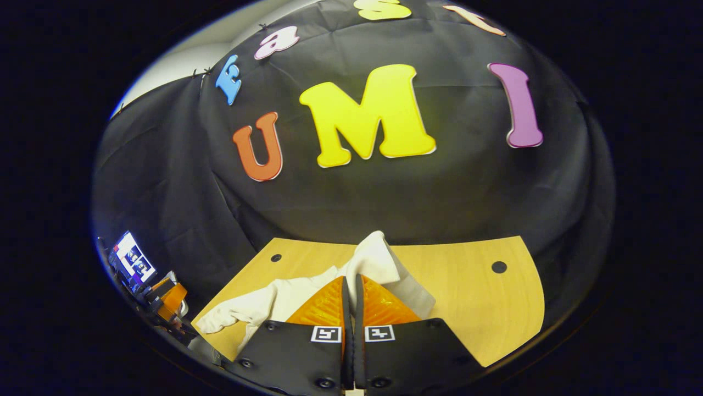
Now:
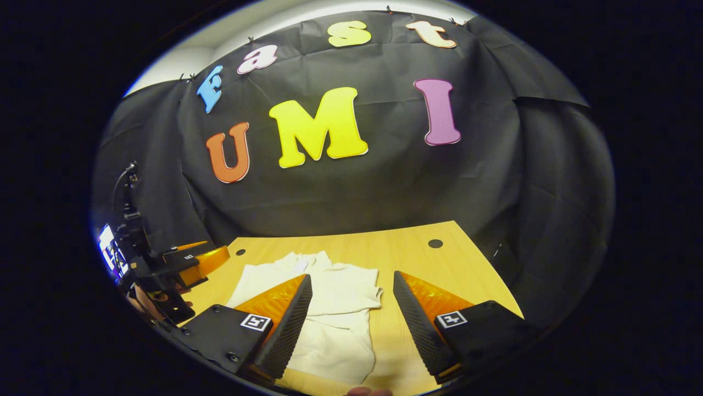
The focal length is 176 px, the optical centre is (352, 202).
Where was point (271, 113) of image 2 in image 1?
[302, 99]
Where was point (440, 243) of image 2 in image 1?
[503, 269]
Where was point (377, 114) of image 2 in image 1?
[443, 102]
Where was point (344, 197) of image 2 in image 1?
[402, 206]
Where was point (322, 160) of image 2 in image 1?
[373, 160]
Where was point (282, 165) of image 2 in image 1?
[322, 164]
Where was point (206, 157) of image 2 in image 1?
[234, 153]
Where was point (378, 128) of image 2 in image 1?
[447, 120]
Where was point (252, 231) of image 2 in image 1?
[292, 234]
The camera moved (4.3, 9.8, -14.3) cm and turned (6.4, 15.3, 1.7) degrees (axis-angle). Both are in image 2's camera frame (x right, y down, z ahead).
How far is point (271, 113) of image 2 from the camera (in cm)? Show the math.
Same point in image 1: (302, 99)
Lens distortion: too large to triangulate
Depth by eye ~ 60.1 cm
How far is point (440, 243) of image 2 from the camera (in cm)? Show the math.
Same point in image 1: (503, 269)
Lens distortion: too large to triangulate
Depth by eye ~ 58.8 cm
